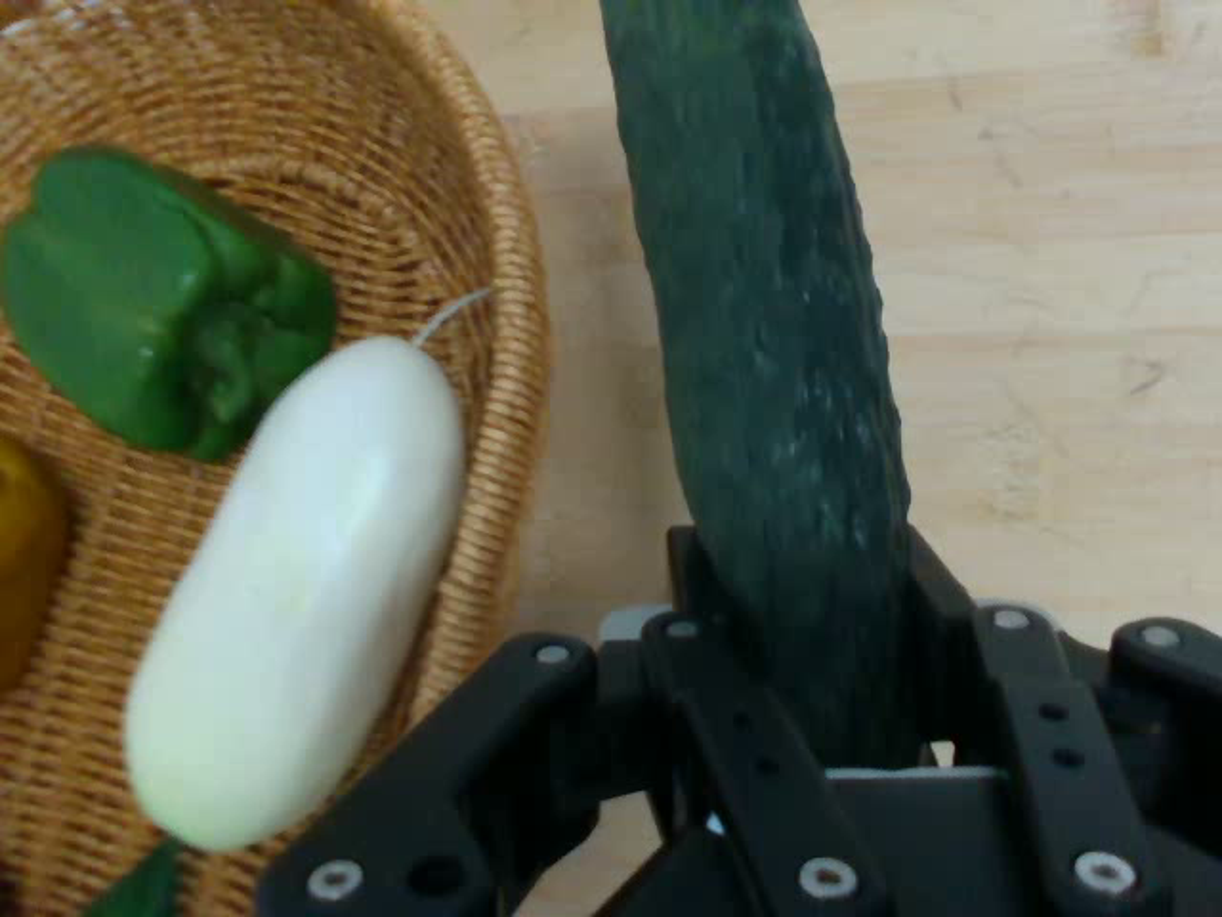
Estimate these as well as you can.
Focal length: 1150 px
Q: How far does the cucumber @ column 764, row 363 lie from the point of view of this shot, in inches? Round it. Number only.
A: 6
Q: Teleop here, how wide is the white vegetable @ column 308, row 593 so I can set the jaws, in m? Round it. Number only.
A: 0.06
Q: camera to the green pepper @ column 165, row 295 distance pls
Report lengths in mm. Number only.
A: 294
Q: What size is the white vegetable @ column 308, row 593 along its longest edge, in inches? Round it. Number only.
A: 6
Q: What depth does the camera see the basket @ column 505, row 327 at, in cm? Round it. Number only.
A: 27
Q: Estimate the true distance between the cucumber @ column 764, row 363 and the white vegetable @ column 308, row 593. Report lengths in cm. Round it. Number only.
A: 16
